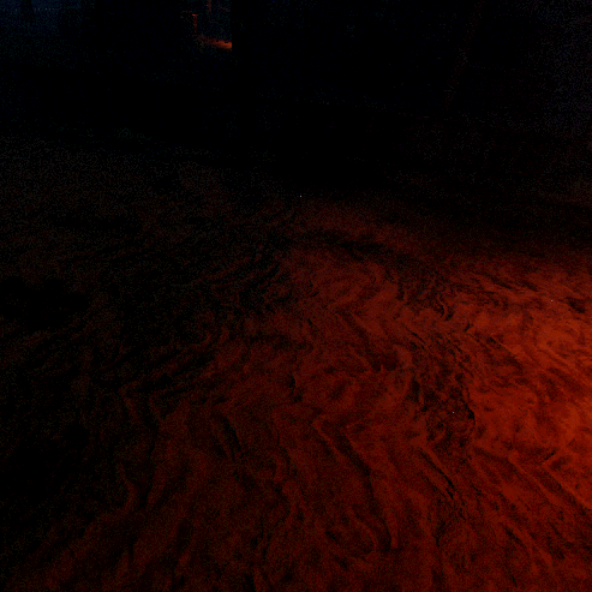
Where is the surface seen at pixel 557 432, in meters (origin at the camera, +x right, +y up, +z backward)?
(2.00, -1.05, -2.85)

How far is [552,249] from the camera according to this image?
566 cm

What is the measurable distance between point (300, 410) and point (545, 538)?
1692 millimetres

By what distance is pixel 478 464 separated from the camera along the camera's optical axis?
2561 millimetres

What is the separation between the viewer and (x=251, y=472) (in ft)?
7.63

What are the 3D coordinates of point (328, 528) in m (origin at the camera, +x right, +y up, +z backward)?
(0.19, -1.33, -2.12)

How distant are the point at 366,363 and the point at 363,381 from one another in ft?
0.63

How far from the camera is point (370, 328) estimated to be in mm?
3607

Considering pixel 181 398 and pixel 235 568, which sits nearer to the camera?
pixel 235 568

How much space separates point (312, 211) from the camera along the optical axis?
5.68 meters

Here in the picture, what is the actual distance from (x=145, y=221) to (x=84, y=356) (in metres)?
2.33

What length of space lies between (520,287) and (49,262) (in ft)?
17.1

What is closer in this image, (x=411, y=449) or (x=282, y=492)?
(x=282, y=492)

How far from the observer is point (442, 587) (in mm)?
1947

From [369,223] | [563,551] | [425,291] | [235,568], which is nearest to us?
[235,568]

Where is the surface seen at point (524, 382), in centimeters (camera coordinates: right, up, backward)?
(200, -76, -329)

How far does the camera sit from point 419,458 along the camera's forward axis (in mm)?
2562

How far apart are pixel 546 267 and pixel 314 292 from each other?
3390 millimetres

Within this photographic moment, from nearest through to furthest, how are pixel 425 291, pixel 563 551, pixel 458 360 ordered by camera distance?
pixel 563 551 → pixel 458 360 → pixel 425 291

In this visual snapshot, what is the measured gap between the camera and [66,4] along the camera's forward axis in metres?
14.1

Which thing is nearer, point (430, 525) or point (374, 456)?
point (430, 525)

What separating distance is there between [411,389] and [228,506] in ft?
5.49

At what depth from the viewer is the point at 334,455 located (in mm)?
2502
